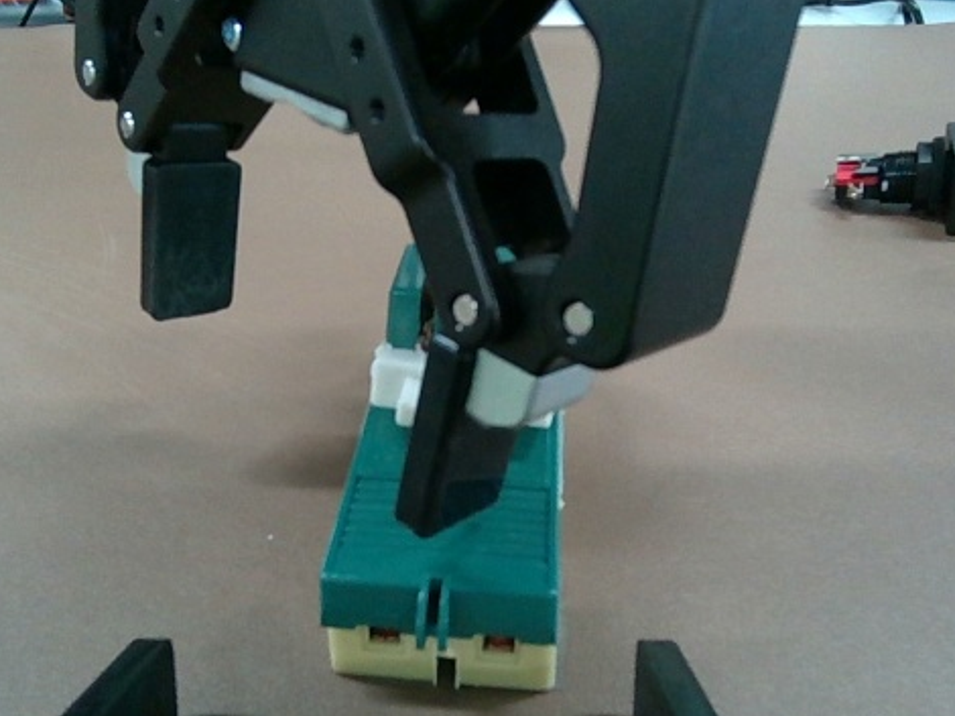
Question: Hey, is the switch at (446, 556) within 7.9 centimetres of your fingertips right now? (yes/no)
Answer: yes

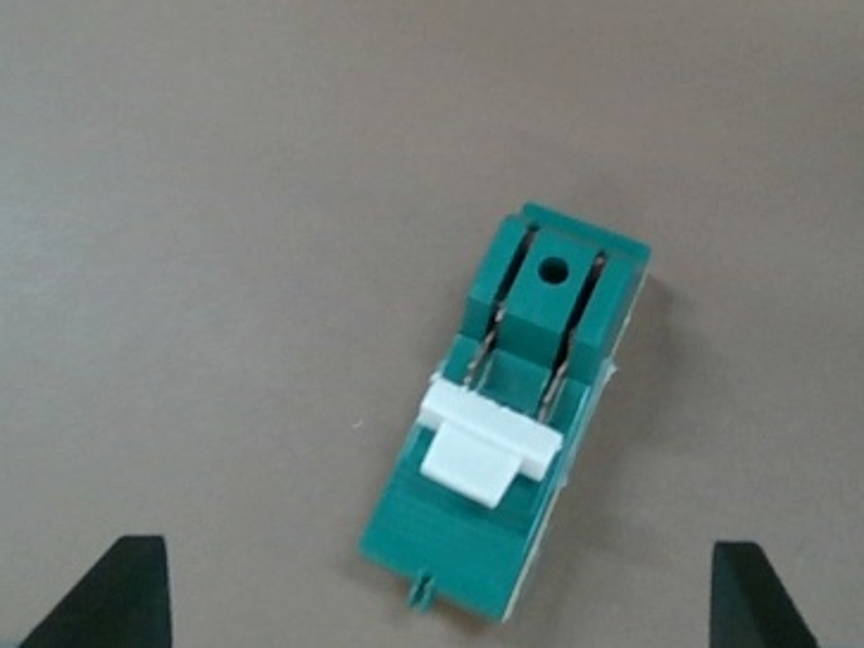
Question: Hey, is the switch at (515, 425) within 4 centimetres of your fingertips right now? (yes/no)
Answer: no

